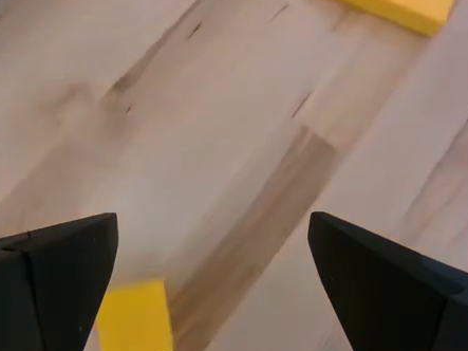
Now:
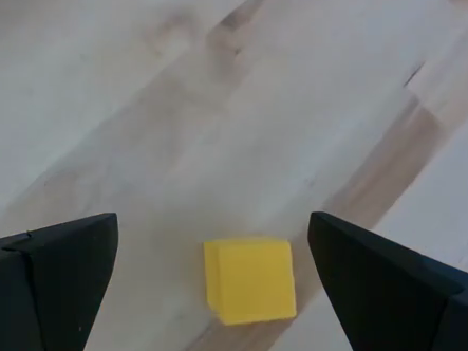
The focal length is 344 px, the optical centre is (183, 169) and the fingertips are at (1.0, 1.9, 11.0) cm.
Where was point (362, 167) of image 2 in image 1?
[258, 197]
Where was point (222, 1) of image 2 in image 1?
[111, 67]
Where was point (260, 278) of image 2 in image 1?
[138, 319]
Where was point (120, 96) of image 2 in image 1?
[26, 164]
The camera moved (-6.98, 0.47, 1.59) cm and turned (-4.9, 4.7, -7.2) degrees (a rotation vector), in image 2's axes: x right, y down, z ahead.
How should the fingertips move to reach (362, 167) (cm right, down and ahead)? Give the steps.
Match in image 1: (258, 197)
Lens distortion: small
Corrected for the turn = (258, 197) rotated by (4.9, -4.7, 7.2) degrees = (227, 175)
Disparity in x = 227 - 362 = -135 px
Pixels from centre = 227 - 183 = 44 px
Depth = (focal length · move right - pixels from centre · move ahead) / disparity = (344 · (-6.98) - 44 · 1.59) / (-135) = (-2401.12 - 69.96) / (-135) = -2471.08 / (-135) = 18.3 cm
Right of the camera ≈ 9.7 cm
Down from the camera ≈ -0.1 cm
Offset = (right, down, depth) - fingertips = (9.7, -0.1, 18.3) - (1.0, 1.9, 11.0) = (8.7, -2.0, 7.3) cm
Between the fingers? no
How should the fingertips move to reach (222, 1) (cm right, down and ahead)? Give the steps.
Match in image 1: (111, 67)
Lens distortion: small
Corrected for the turn = (111, 67) rotated by (4.9, -4.7, 7.2) degrees = (94, 21)
Disparity in x = 94 - 222 = -128 px
Pixels from centre = 94 - 183 = -89 px
Depth = (focal length · move right - pixels from centre · move ahead) / disparity = (344 · (-6.98) - (-89) · 1.59) / (-128) = (-2401.12 - (-141.51)) / (-128) = -2259.61 / (-128) = 17.7 cm
Right of the camera = (x - centre x) · depth / focal length = (222 - 183) · 17.7 / 344 = 2.0 cm
Down from the camera = (y - centre y) · depth / focal length = (1 - 169) · 17.7 / 344 = -8.6 cm
Offset = (right, down, depth) - fingertips = (2.0, -8.6, 17.7) - (1.0, 1.9, 11.0) = (1.0, -10.5, 6.7) cm
Between the fingers? no
